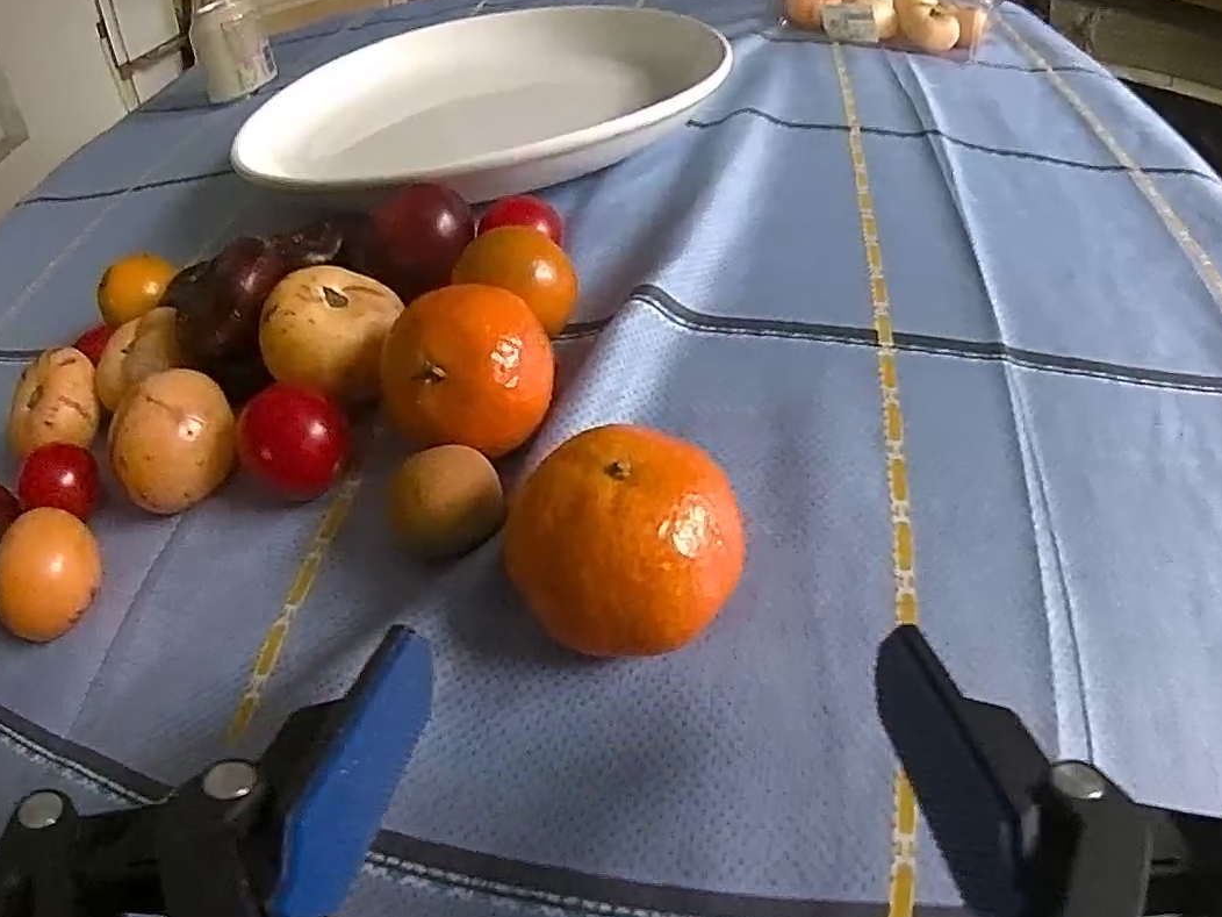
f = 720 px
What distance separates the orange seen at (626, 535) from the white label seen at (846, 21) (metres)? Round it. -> Around 0.46 metres.
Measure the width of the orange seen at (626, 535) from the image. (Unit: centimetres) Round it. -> Around 5 centimetres.
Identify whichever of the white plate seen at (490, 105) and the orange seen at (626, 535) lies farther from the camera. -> The white plate.
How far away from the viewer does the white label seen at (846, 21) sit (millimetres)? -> Around 424 millimetres.
